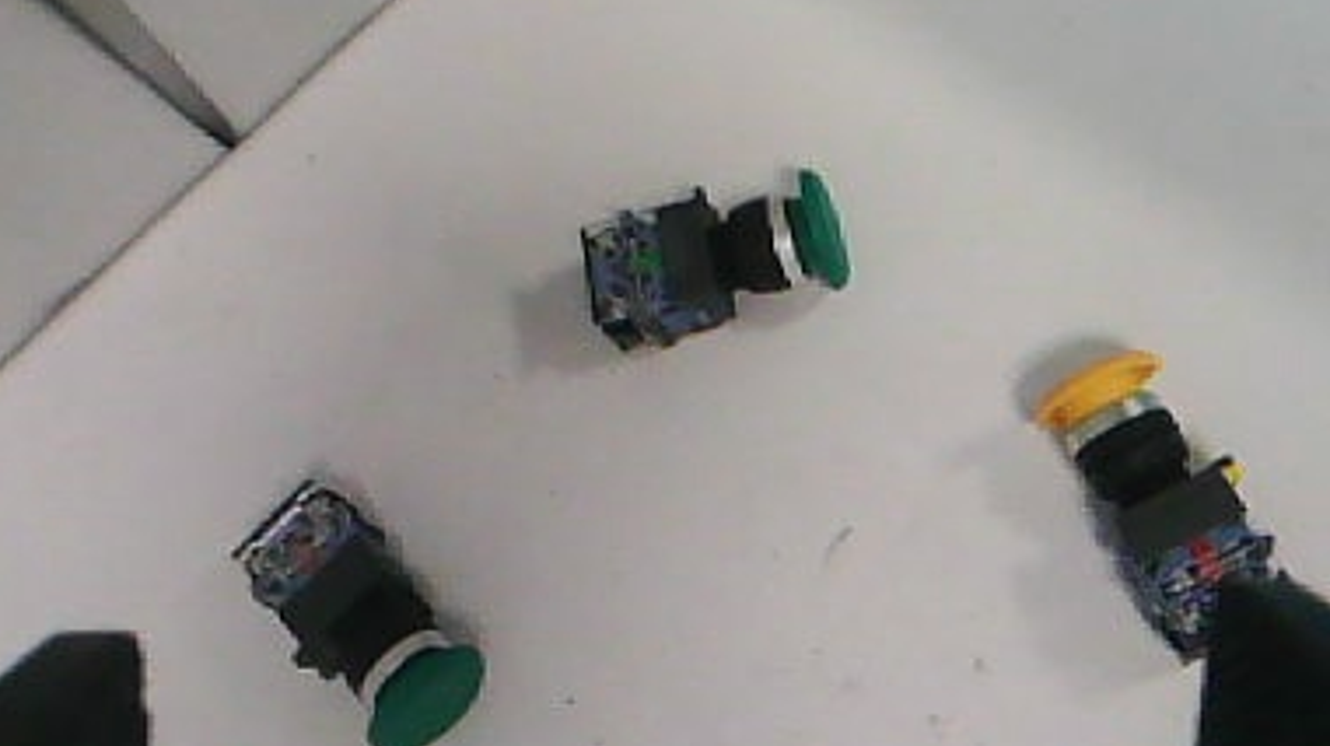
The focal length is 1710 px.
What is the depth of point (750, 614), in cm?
49.7
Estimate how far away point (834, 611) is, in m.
0.492
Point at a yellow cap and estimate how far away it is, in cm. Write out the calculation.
Pixel: (1111, 380)
Opposite edges: (1036, 419), (1153, 356)
Size in the image = sqrt((1153 - 1036)**2 + (419 - 356)**2) = 133 px
Physical size ~ 3.6 cm
Distance from the camera = focal length * physical size / size in the image = 1710 * 3.6 / 133 = 46.3 cm
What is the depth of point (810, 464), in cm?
51.1
